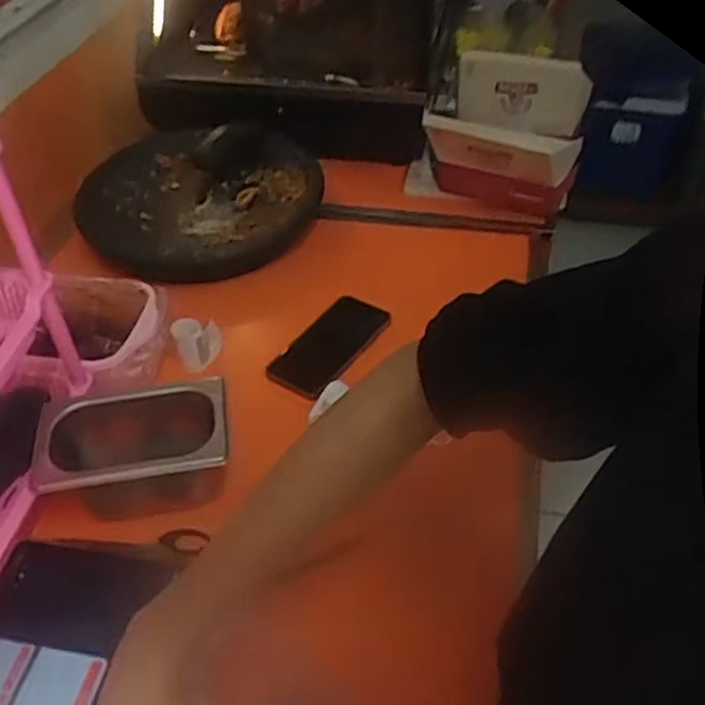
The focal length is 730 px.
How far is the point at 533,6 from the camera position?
1.484 meters

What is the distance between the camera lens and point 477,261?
1074mm

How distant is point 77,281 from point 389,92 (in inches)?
21.71

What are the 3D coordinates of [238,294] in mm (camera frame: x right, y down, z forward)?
(-151, -76, 967)

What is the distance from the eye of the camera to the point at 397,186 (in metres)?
1.177

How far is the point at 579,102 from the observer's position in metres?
1.051

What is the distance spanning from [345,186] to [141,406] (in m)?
0.602

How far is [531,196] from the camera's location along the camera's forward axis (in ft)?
3.338

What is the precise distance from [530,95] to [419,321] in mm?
361

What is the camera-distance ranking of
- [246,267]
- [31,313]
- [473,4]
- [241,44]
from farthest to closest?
1. [473,4]
2. [241,44]
3. [246,267]
4. [31,313]

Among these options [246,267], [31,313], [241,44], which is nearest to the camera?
[31,313]

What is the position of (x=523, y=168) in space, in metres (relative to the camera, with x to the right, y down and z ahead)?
(0.226, -0.243, 0.973)

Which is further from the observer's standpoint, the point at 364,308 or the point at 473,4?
the point at 473,4

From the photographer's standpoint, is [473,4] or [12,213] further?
[473,4]

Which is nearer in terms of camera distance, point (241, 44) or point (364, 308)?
point (364, 308)

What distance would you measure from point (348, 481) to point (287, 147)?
2.678 ft

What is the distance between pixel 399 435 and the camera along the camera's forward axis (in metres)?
0.445

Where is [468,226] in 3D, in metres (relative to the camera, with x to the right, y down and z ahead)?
(0.167, -0.182, 1.059)

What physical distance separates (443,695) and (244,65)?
0.961 metres

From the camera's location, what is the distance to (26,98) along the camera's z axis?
1042 mm

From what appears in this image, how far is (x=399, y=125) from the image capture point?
1169 mm

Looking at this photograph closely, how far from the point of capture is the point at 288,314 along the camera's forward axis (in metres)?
1.001

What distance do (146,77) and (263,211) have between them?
0.320 metres
